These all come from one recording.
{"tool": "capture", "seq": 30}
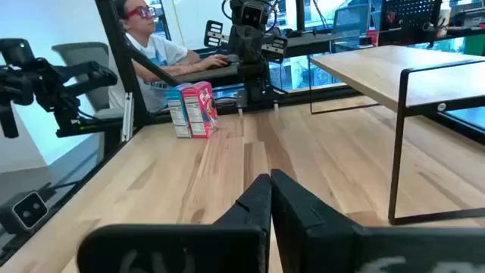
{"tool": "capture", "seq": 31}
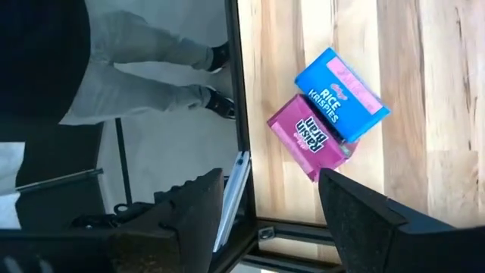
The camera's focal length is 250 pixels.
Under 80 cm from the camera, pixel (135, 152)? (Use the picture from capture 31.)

No.

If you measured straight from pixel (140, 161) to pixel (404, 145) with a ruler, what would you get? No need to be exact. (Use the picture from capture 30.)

~54 cm.

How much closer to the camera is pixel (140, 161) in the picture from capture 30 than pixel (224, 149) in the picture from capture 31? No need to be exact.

82 cm.

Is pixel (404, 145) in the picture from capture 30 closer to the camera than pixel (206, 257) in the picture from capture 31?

No.

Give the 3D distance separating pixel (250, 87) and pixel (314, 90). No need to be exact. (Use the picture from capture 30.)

~21 cm.

